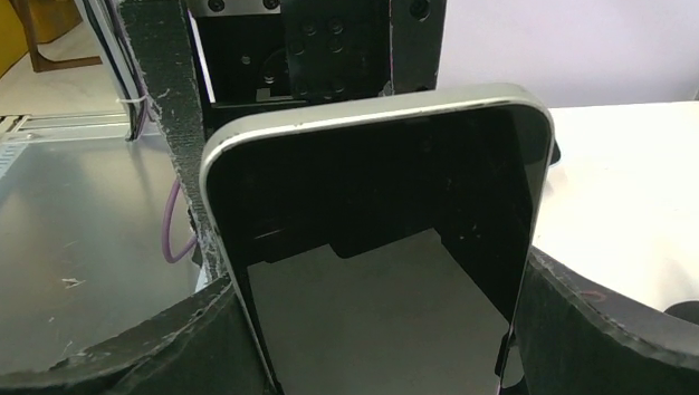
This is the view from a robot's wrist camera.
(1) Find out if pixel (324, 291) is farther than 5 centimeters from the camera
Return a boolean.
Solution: true
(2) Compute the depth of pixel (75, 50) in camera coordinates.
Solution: approx. 270.5 centimeters
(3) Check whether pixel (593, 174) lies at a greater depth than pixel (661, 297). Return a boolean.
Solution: true
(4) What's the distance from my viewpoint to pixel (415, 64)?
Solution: approx. 18.1 centimeters
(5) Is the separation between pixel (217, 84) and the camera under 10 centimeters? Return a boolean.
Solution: false
